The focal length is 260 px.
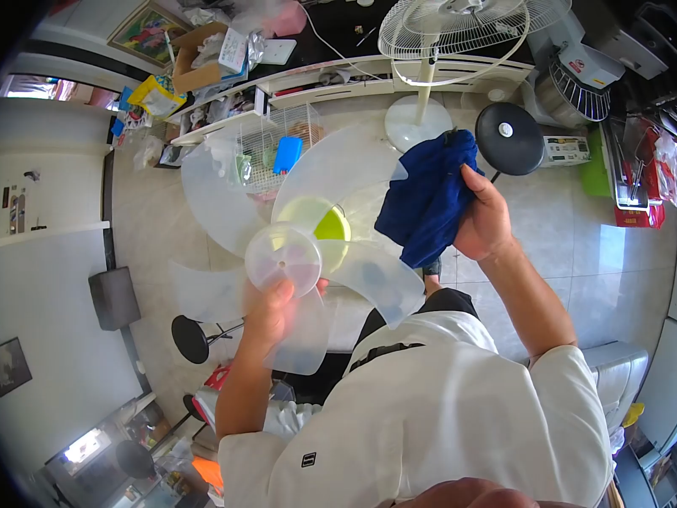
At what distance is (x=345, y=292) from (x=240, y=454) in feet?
4.14

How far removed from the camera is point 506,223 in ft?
0.86

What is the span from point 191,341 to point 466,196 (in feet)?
4.75

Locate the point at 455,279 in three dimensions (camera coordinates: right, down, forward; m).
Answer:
(0.622, 0.133, 1.287)

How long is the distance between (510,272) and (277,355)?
0.35 m

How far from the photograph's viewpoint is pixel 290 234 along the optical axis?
0.933 ft

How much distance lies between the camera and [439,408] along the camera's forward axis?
0.702ft

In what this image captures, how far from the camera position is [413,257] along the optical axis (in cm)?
34.6

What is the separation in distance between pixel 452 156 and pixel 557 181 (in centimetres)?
148.4

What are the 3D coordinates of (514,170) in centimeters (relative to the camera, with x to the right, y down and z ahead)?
(64.1, -31.8, 76.9)

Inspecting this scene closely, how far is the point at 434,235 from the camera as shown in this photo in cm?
30.2

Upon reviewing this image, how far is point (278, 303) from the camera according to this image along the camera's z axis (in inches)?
11.21

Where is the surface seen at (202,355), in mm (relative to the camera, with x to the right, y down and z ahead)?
(-761, 544, 1214)

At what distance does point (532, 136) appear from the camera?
751 mm

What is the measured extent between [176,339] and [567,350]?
1.66 metres

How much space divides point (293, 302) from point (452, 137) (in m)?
0.29

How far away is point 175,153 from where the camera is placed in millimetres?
1240

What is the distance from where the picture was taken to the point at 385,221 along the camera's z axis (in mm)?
366
